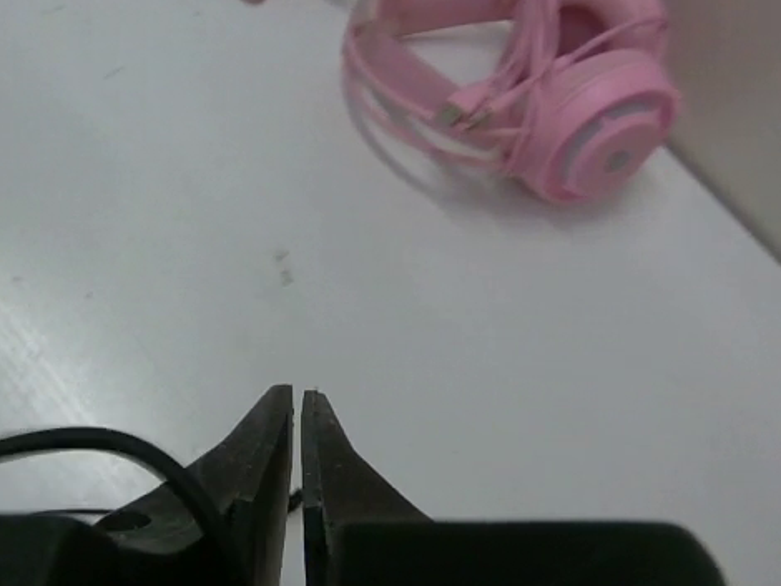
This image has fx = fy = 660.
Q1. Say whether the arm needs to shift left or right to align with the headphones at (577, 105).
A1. right

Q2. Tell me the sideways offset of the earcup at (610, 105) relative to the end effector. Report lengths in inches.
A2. right 6.8 in

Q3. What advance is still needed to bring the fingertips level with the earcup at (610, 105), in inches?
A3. 10.2 in

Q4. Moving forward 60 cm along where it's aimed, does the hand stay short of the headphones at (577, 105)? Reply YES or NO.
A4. NO

